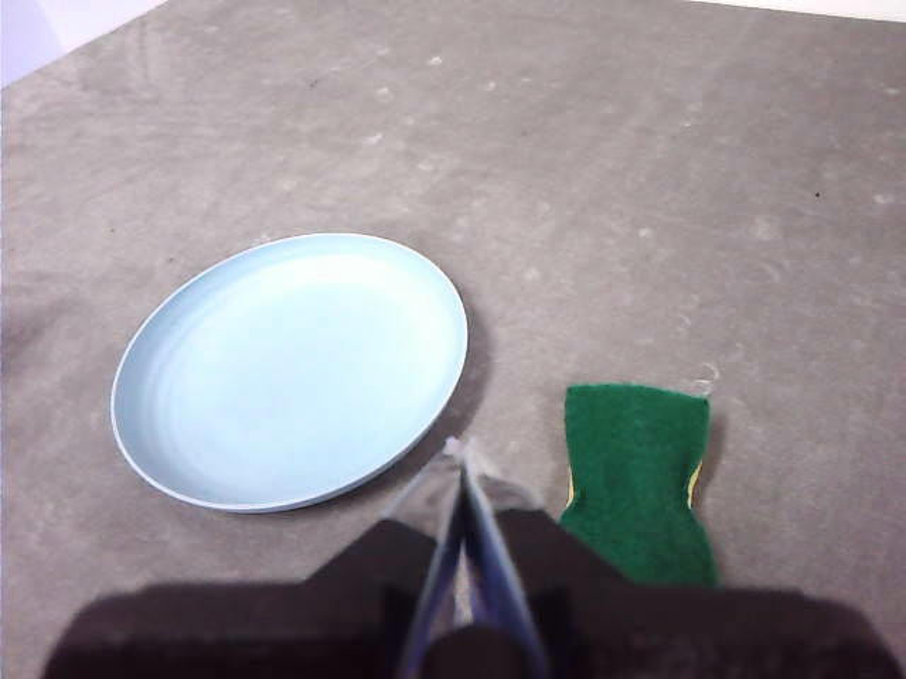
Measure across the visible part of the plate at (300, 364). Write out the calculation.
Actual size ≈ 19.9 cm
Edges: (124, 456), (455, 291)
Size in the image = sqrt((455 - 124)^2 + (456 - 291)^2) = 370 px
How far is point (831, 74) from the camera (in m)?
0.539
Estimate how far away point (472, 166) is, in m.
0.508
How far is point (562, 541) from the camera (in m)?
0.090
